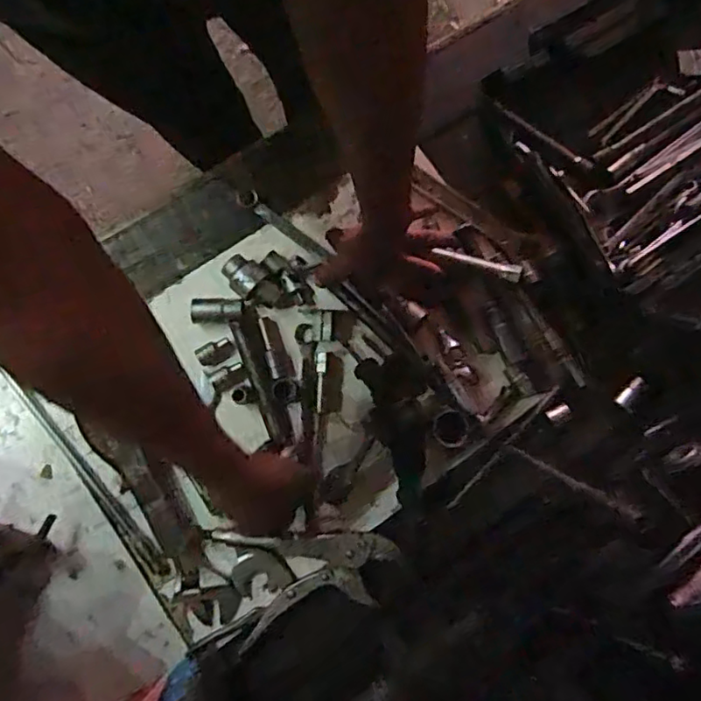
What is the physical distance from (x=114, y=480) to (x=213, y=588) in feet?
0.515

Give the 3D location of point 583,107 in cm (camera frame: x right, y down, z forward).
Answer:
(29.5, -30.7, 68.6)

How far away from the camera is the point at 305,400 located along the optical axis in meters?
0.679

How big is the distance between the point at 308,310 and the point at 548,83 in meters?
0.412

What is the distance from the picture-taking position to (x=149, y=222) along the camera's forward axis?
2.280 ft

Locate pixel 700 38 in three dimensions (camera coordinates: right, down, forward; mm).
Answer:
(459, -407, 688)

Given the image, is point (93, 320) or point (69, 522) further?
point (69, 522)

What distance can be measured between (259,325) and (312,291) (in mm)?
71

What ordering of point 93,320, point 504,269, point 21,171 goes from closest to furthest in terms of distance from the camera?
point 21,171 → point 93,320 → point 504,269

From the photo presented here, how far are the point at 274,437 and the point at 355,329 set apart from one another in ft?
0.486

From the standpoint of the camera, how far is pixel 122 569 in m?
0.683

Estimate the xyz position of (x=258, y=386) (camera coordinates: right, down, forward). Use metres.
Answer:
(-0.099, 0.036, 0.676)

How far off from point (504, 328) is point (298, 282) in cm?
24.7

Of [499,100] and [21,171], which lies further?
[499,100]

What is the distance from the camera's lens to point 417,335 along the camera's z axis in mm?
660

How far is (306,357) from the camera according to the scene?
26.83 inches

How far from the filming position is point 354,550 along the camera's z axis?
0.653 metres

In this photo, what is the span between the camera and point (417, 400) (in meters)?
0.659

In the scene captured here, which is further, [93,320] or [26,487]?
[26,487]

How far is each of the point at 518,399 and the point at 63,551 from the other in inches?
20.30

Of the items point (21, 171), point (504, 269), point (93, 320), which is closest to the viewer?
point (21, 171)

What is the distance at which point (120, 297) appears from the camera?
0.395 m

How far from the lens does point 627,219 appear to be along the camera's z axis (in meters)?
0.660
